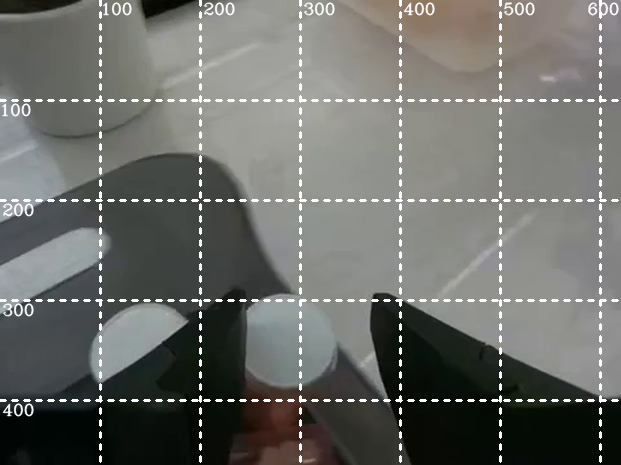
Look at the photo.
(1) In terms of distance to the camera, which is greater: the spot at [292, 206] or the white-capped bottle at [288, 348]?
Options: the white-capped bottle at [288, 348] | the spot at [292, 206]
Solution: the spot at [292, 206]
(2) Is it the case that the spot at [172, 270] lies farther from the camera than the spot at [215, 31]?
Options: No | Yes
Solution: No
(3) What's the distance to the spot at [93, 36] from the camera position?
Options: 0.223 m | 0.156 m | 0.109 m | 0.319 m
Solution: 0.223 m
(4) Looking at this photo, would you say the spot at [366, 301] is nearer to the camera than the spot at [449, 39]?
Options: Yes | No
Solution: Yes
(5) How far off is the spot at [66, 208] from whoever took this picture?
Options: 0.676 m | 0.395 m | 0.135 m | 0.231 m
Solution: 0.231 m
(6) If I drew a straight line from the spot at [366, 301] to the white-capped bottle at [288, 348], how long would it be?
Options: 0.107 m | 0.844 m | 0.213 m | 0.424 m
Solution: 0.107 m
